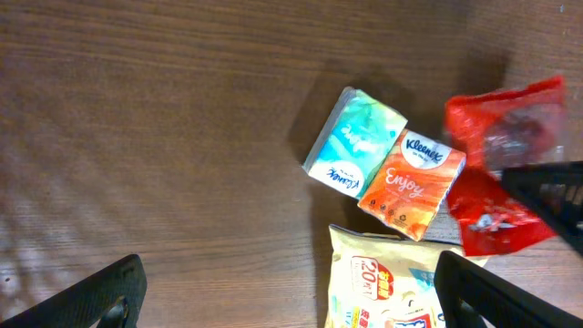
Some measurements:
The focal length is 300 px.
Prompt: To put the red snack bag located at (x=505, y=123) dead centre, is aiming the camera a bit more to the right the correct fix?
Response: yes

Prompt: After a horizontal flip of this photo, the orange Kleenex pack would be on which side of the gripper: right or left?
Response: left

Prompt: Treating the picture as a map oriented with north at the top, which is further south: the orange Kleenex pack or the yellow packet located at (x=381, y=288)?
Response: the yellow packet

